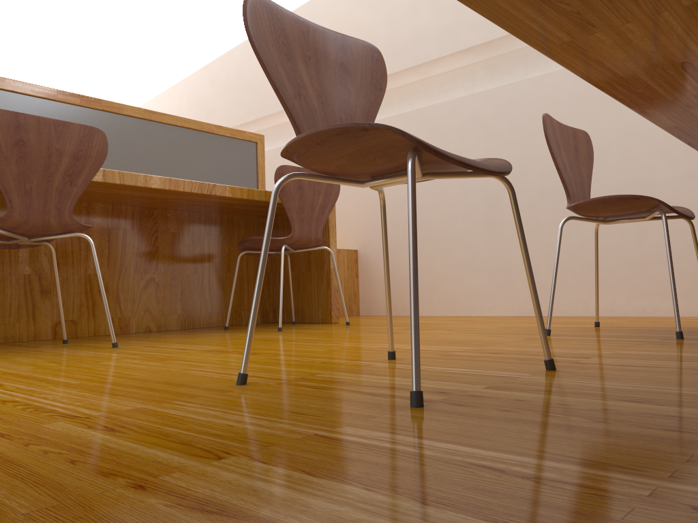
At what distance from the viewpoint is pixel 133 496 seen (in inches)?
18.0

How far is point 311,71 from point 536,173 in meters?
2.13

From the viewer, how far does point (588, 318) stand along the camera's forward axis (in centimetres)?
268

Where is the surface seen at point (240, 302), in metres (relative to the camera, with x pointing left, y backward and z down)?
(0.55, -3.07, 0.21)

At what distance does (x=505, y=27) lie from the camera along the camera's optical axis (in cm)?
95

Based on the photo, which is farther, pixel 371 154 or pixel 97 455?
pixel 371 154

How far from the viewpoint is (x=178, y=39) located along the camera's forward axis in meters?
5.48

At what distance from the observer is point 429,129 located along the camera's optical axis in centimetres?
348

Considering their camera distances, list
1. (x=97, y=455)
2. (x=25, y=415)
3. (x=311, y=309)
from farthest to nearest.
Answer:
(x=311, y=309), (x=25, y=415), (x=97, y=455)

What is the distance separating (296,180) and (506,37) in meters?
1.49

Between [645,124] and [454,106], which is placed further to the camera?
[454,106]

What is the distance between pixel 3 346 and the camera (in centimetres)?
206

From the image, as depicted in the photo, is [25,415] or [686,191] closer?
[25,415]

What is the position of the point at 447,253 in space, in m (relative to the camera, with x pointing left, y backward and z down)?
(-0.55, -3.38, -0.04)

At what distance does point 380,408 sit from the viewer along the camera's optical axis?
0.77 metres

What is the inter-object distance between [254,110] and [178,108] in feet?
3.47

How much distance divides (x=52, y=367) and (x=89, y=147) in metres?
0.77

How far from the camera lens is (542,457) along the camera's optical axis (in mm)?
526

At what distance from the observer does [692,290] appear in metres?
2.56

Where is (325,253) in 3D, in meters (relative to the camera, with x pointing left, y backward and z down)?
(0.11, -2.95, -0.04)

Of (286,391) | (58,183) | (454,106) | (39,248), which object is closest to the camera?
(286,391)

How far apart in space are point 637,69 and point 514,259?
6.58 feet

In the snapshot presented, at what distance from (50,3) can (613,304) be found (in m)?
5.99
